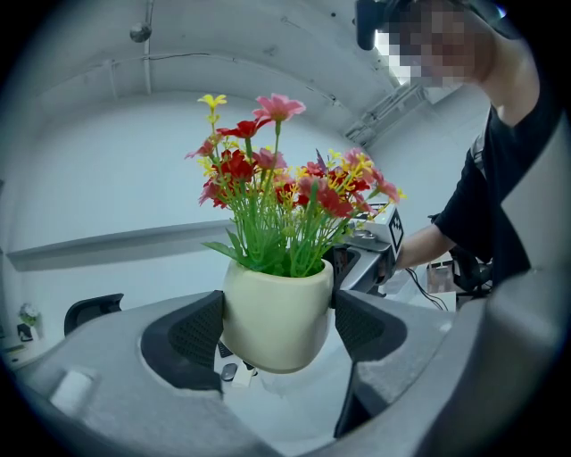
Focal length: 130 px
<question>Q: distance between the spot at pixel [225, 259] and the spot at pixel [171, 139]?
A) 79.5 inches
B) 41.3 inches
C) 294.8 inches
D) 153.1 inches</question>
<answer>B</answer>
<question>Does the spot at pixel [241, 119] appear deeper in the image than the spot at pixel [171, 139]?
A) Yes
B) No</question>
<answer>A</answer>
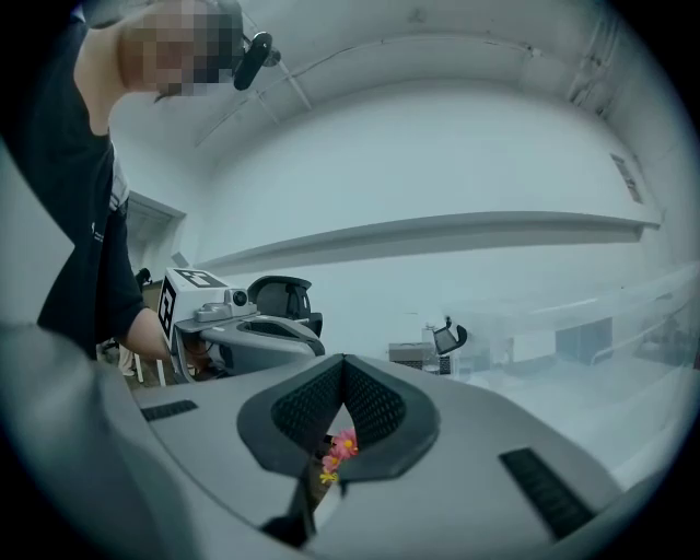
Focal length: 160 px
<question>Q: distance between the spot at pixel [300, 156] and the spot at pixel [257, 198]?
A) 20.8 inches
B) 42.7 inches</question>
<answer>A</answer>
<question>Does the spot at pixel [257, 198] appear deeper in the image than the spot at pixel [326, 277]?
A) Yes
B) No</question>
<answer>A</answer>
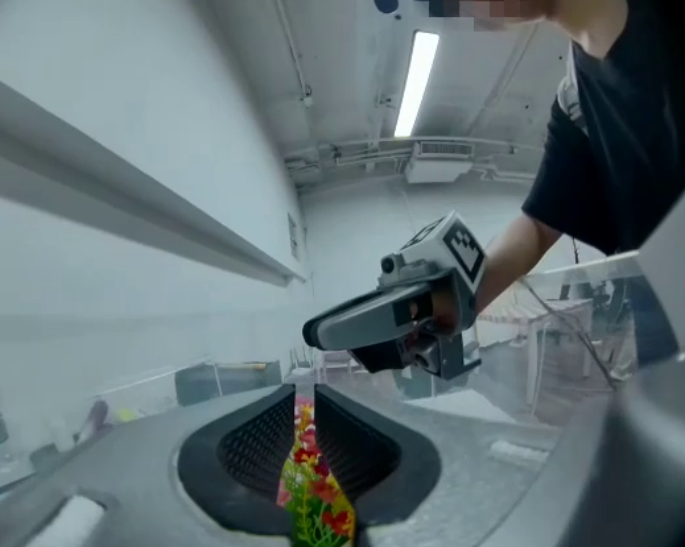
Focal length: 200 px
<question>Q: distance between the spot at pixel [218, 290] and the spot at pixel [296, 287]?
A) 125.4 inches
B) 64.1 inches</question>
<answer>B</answer>
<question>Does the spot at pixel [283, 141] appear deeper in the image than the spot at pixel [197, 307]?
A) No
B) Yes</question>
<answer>B</answer>
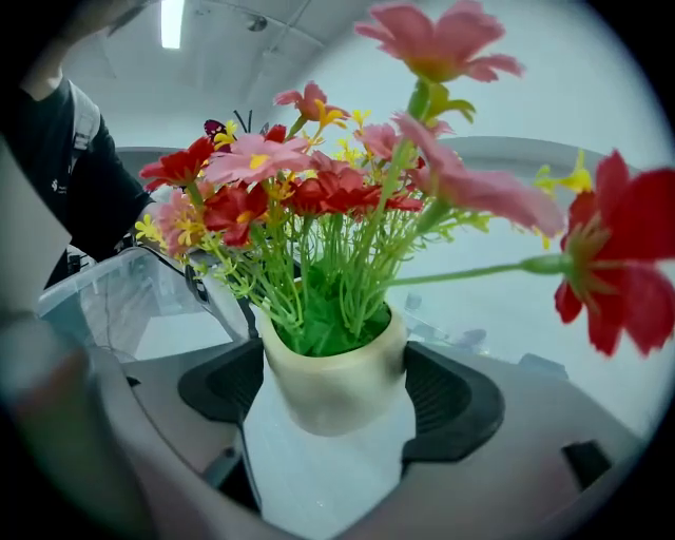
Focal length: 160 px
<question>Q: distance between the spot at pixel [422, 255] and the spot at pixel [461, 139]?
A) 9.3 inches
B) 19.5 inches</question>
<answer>B</answer>
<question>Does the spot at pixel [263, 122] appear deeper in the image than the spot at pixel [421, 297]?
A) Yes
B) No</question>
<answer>A</answer>
